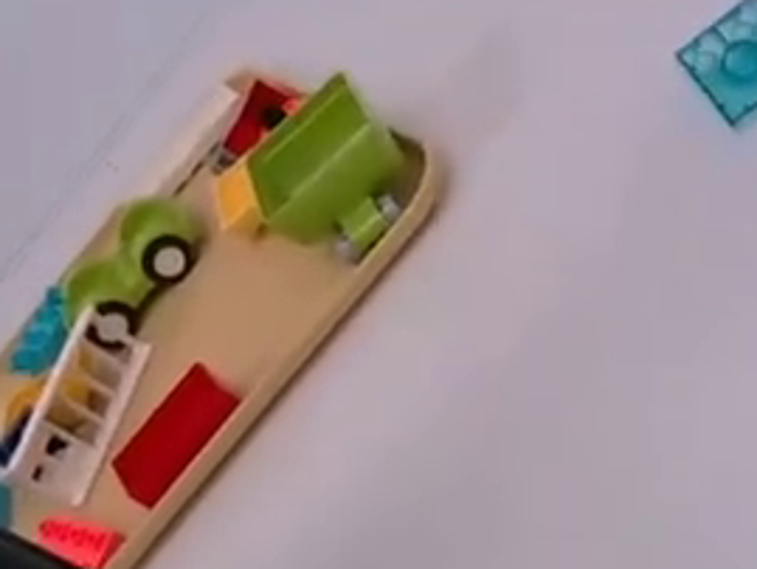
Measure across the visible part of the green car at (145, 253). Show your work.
Physical size: about 7.6 cm
Opposite edges: (95, 309), (186, 209)
Apparent size = sqrt((186 - 95)^2 + (309 - 209)^2) = 135 px
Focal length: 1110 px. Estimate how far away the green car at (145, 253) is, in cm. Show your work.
Distance from the camera = focal length * physical size / apparent size = 1110 * 7.6 / 135 = 62.5 cm
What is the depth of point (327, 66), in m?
0.633
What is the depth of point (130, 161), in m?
0.765
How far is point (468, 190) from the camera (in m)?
0.474
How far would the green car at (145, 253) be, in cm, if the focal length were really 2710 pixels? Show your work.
Distance from the camera = focal length * physical size / apparent size = 2710 * 7.6 / 135 = 152.6 cm
